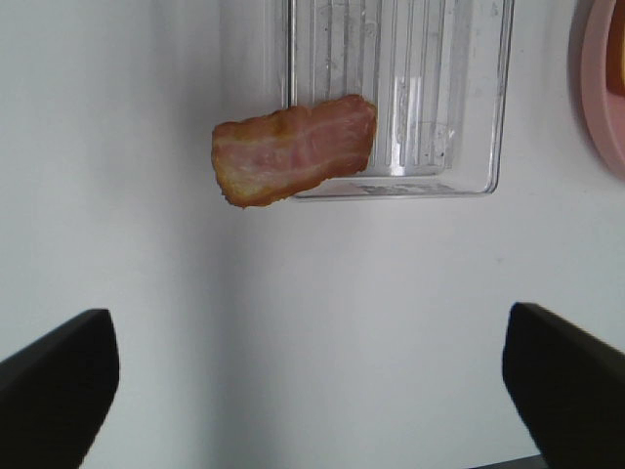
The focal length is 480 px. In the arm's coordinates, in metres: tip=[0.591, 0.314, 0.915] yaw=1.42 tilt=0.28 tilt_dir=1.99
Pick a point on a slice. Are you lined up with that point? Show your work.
Slice: pixel (271, 156)
Where the gripper would land: (233, 200)
Gap right in the picture ≈ 0.013 m
Gap up in the picture ≈ 0.032 m
Picture right, in the arm's axes = (cos(yaw), sin(yaw)) = (cos(1.42), sin(1.42)) = (0.150, 0.989)
Picture up, in the arm's axes = (-sin(yaw), cos(yaw)) = (-0.989, 0.150)
Move = gap right · picture right + gap up · picture up = 0.013 · (0.150, 0.989) + 0.032 · (-0.989, 0.150) = (-0.030, 0.018) m
Target = tip + move = (0.591, 0.314) + (-0.030, 0.018) = (0.561, 0.332) m
Distance to move = √((-0.030)² + 0.018²) = 0.035 m
Lined up (within 0.02 m)? 0.035 ≥ 0.02, so no
